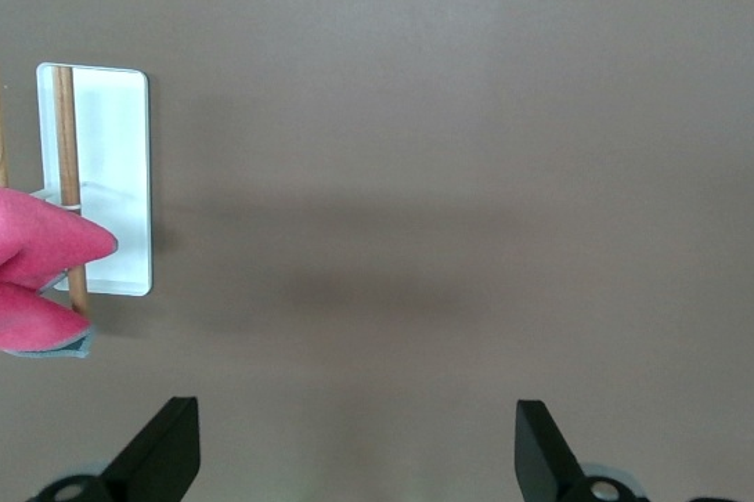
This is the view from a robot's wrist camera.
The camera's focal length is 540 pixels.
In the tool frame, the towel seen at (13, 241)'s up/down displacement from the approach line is 0.5 inches up.
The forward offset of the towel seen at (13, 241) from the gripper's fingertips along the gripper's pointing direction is 9.5 inches.
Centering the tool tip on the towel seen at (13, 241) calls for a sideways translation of 11.0 inches to the left.
